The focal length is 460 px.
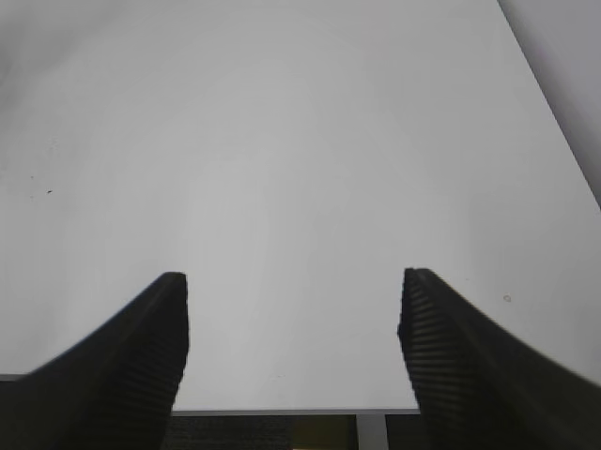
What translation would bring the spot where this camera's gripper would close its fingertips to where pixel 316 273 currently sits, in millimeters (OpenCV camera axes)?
(13, 29, 262)

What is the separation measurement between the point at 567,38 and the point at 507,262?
299mm

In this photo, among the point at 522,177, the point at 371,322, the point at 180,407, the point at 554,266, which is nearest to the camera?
the point at 180,407

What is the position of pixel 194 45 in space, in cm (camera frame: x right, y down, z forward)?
(-13.0, -19.6, 55.7)

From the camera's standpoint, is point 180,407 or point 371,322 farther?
point 371,322

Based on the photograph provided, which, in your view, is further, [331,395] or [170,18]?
[170,18]

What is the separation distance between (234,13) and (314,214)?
32.9cm

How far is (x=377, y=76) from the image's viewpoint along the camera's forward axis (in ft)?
1.758

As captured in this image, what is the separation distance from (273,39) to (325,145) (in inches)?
7.29

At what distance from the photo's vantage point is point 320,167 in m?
0.452

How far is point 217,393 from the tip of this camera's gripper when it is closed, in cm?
23.7

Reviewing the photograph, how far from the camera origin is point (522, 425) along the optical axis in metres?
0.062

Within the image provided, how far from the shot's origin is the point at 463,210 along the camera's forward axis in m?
0.427

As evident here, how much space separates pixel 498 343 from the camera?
83 mm

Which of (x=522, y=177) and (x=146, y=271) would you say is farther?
(x=522, y=177)

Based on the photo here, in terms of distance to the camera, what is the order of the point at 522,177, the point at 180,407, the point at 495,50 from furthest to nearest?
the point at 495,50 → the point at 522,177 → the point at 180,407

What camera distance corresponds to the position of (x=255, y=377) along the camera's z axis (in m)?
0.333

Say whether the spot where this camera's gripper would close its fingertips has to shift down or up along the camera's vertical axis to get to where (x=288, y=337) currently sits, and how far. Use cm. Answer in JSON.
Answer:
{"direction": "down", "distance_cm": 7.3}

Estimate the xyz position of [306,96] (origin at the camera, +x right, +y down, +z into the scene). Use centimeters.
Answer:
(0.4, -12.4, 51.2)

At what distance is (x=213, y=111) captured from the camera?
0.492m

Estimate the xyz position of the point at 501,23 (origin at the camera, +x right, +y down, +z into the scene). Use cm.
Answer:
(26.0, -24.1, 60.7)

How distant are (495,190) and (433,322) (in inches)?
14.97

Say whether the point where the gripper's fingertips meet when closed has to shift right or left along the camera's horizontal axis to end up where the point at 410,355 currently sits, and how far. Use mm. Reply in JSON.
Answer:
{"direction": "right", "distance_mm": 28}

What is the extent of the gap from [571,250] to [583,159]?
14.8cm

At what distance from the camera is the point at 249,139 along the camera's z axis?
47.0 cm

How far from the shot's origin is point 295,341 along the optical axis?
13.73 inches

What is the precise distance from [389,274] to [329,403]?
11.5 centimetres
